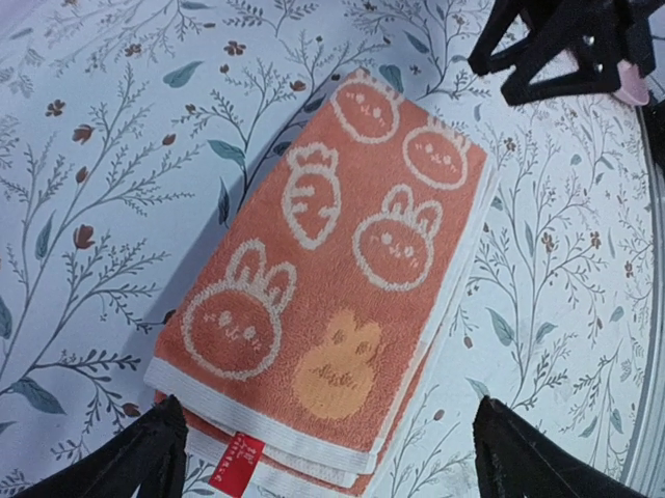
In this picture, how far from the camera is the red label in cm?
Answer:
13.7 cm.
Determine if the end effector, advanced 14 cm along its pointing direction, would still be short of the orange towel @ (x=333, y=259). Write 1 for yes and 0 for no.
Answer:
0
My hand camera: how far up or down to the red label from my aim in cm?
Answer:
6.3 cm down.
